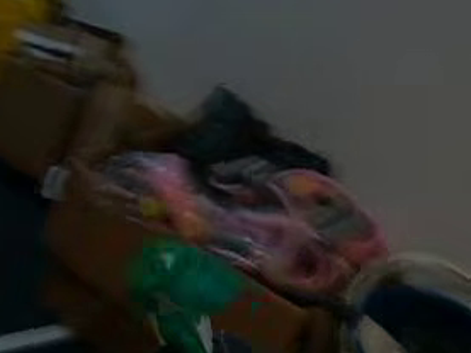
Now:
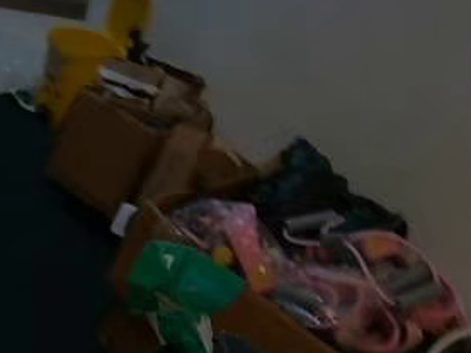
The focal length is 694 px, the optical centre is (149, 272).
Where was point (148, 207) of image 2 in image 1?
[77, 168]
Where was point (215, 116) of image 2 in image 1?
[136, 70]
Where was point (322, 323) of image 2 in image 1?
[253, 263]
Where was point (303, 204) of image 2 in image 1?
[227, 150]
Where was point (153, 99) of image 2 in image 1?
[71, 58]
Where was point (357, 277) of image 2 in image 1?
[284, 216]
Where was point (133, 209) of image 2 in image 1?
[66, 173]
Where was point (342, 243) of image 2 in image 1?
[267, 185]
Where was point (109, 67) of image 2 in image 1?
[25, 29]
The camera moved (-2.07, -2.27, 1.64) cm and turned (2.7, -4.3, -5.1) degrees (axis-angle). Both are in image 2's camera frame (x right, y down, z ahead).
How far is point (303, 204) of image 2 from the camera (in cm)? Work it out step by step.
Match in image 1: (227, 150)
Lens distortion: small
Corrected for the turn = (227, 150) rotated by (-2.7, 4.3, 5.1) degrees = (289, 192)
Disparity in x = 289 − 303 = -14 px
Pixels from centre = 289 − 149 = 140 px
Depth = (focal length × move right − pixels from centre × move ahead) / disparity = (694 × (-2.07) − 140 × 1.64) / (-14) = (-1436.58 − 229.6) / (-14) = -1666.18 / (-14) = 119.0 cm
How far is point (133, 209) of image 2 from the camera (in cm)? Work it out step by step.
Match in image 1: (66, 173)
Lens distortion: small
Corrected for the turn = (66, 173) rotated by (-2.7, 4.3, 5.1) degrees = (126, 202)
Disparity in x = 126 − 133 = -7 px, too small to triangulate
Estimated depth ≈ 148.4 cm
